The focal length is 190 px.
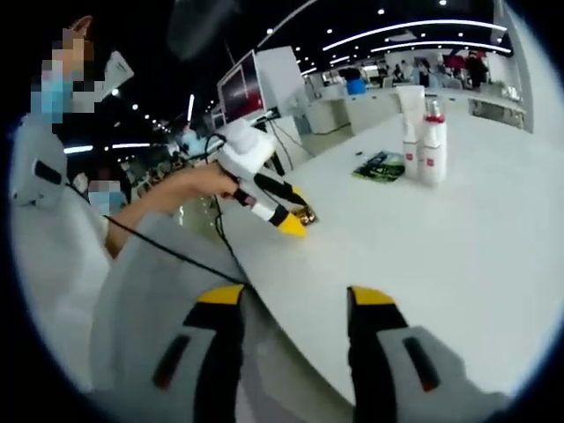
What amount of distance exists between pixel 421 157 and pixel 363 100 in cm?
267.3

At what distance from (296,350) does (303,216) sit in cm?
22.0

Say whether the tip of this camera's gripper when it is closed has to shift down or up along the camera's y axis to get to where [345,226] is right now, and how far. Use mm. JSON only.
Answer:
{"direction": "up", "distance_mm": 24}

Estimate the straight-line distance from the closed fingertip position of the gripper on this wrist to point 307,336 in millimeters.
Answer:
93

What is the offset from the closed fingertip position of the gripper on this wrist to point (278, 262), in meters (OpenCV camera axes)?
(-0.034, 0.030, 0.144)

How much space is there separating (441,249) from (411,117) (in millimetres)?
240

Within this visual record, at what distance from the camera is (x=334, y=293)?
0.650ft

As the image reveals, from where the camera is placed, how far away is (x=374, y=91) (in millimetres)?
2625

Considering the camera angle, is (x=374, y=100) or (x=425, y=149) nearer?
(x=425, y=149)

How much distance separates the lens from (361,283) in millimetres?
196

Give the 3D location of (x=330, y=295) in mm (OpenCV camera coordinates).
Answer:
(44, 106, 198)

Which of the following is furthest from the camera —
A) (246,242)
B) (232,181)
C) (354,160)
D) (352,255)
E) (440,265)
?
(354,160)

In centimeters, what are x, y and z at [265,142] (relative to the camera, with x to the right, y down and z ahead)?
(-3.8, -8.8, 24.1)

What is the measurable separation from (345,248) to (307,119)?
13.499 feet

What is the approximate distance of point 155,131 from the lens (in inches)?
146.74

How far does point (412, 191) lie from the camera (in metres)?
0.289

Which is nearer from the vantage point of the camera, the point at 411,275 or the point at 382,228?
the point at 411,275

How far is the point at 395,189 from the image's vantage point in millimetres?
314

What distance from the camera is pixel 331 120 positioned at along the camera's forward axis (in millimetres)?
3403

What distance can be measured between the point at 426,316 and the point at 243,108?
75.0 cm

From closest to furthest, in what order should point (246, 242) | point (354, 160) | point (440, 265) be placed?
point (440, 265) → point (246, 242) → point (354, 160)

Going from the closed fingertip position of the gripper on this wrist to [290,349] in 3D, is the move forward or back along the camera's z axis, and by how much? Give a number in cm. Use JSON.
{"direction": "forward", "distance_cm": 3.7}

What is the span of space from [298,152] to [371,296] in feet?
6.992

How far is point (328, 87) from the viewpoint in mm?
2886

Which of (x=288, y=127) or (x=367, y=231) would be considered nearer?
(x=367, y=231)

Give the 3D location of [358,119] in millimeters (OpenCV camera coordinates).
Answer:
(1051, -1415, 2640)

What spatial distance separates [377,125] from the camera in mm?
690
